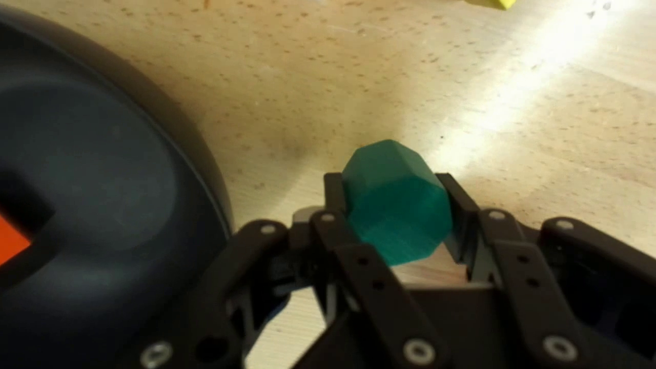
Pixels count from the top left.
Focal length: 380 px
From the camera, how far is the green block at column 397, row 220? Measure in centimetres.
It's 13.8 centimetres away.
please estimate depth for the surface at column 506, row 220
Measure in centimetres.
12.0 centimetres from the camera.
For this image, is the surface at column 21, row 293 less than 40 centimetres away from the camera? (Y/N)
Y
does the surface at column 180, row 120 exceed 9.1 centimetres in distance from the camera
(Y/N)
Y
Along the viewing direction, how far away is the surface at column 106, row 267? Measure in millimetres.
About 202 millimetres.
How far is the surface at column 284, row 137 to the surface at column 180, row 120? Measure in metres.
Approximately 0.054 metres.
